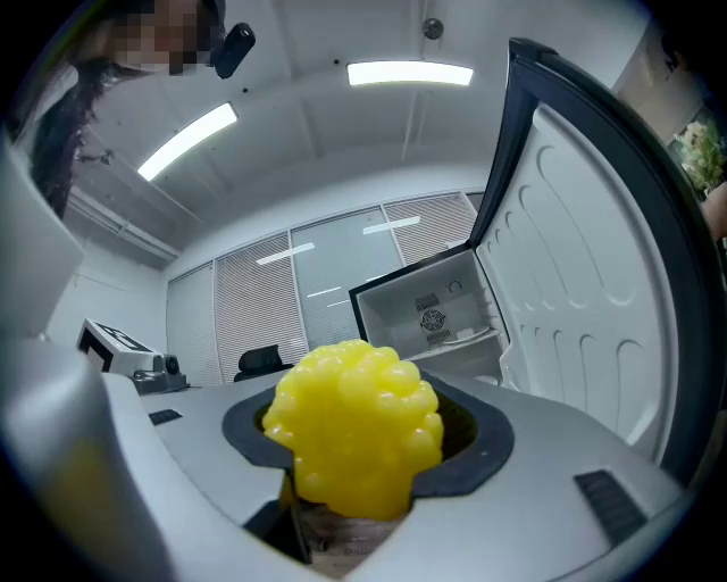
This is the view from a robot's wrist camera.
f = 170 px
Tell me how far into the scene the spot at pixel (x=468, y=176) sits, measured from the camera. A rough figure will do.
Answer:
Approximately 2.0 m.
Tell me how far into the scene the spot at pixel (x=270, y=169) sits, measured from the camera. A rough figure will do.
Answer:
Approximately 2.2 m.
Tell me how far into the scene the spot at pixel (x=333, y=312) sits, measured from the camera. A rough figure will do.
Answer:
Approximately 1.6 m.
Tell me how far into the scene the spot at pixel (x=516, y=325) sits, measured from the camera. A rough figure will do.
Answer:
Approximately 0.3 m.
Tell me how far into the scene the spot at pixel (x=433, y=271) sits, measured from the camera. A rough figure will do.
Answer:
Approximately 0.5 m.
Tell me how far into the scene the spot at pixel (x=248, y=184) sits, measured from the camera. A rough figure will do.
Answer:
Approximately 2.2 m.
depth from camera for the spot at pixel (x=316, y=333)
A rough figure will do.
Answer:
Approximately 1.6 m.
